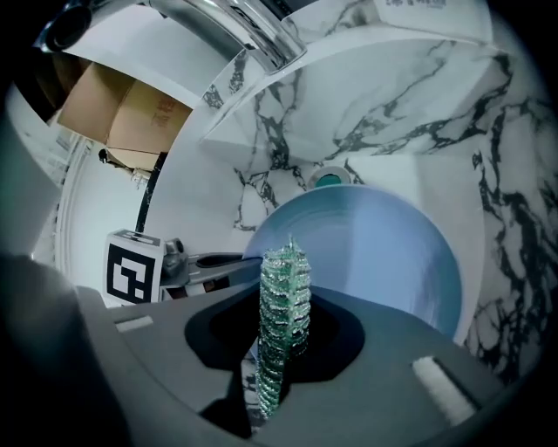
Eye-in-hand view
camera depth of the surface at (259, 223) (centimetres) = 24
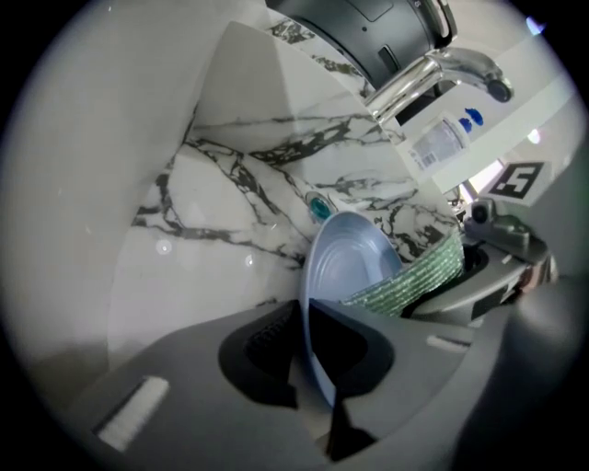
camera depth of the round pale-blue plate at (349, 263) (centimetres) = 16
